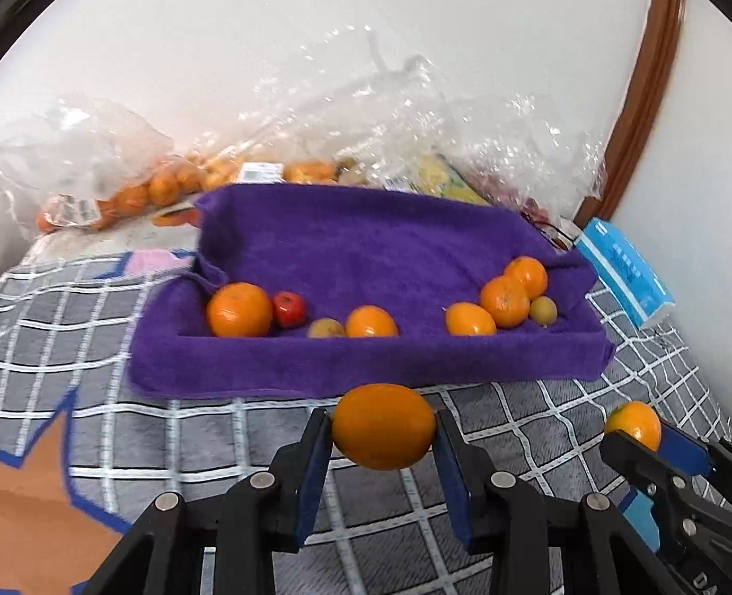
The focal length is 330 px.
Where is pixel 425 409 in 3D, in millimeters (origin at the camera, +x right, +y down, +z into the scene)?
(21, 38, 106)

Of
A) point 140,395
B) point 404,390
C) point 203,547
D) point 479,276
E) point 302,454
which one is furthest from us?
point 479,276

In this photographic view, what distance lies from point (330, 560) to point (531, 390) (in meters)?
0.181

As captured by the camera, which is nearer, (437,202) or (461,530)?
(461,530)

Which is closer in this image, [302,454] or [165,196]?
[302,454]

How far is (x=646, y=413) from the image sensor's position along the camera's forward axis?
10.7 centimetres

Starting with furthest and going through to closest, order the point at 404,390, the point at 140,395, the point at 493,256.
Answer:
the point at 493,256
the point at 140,395
the point at 404,390

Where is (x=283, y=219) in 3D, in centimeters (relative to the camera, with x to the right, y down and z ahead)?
(-8.0, -7.7, 30.4)

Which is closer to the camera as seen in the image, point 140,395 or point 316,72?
point 140,395

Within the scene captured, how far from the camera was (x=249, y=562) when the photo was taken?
0.144ft

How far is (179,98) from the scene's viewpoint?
1.052ft

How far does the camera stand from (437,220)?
35.1 centimetres

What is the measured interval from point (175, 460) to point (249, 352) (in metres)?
0.072

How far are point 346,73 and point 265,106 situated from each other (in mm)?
102

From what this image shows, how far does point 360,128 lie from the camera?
1.203ft

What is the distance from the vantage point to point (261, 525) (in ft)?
0.188

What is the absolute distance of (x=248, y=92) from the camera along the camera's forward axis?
0.339 m

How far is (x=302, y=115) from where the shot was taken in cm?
34.1

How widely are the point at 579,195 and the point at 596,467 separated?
608mm

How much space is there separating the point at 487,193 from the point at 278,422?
36.4 centimetres

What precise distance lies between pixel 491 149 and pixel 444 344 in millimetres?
292

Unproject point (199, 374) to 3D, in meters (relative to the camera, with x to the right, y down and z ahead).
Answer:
(-0.091, 0.039, 0.157)

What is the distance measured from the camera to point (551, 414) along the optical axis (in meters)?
0.198
